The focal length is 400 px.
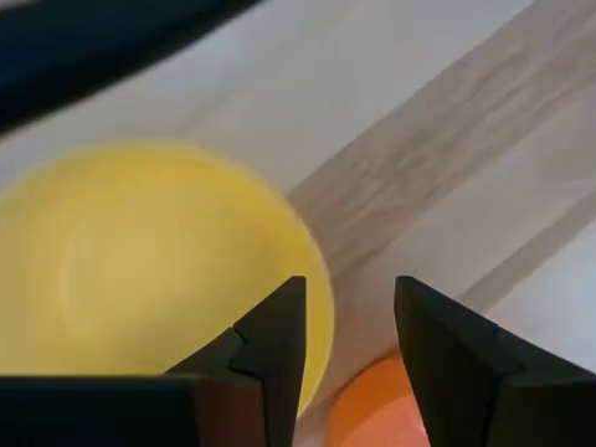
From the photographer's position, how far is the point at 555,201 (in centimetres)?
19.6

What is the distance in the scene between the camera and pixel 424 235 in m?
0.19

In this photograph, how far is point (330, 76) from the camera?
0.17 meters

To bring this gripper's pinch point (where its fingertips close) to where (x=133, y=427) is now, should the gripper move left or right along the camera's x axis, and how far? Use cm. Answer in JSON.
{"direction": "left", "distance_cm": 3.0}

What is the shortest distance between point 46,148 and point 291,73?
0.343 ft

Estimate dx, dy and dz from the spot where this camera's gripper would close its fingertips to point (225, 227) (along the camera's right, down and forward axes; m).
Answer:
(-0.046, -0.018, 0.065)

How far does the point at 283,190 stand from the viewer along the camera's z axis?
0.591 ft

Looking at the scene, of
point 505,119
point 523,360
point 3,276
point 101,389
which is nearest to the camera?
point 101,389

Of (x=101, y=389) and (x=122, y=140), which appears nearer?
(x=101, y=389)

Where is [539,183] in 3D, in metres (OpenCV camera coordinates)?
(0.120, -0.020, 0.193)

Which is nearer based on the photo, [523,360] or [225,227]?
[523,360]

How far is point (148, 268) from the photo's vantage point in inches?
6.75

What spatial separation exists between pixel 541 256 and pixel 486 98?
8.6cm

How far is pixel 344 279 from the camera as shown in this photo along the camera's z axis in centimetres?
19.1

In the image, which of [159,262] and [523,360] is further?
[159,262]

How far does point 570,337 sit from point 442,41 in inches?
6.73

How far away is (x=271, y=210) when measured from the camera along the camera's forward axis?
0.18m

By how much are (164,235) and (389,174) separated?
0.10m

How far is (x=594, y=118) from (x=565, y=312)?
101 millimetres

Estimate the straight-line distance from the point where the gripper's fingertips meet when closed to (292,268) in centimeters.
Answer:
7.3

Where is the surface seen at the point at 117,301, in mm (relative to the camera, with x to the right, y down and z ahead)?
(-76, 33, 172)

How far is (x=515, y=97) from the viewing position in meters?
0.18

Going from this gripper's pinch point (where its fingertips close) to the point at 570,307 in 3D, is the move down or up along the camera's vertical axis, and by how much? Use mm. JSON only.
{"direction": "down", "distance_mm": 25}

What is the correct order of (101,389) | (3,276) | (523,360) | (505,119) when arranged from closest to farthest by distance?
(101,389) < (523,360) < (3,276) < (505,119)

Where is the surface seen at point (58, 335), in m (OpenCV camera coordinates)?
(-0.098, 0.046, 0.167)

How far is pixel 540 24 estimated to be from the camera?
0.18m

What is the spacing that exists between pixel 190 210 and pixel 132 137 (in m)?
0.04
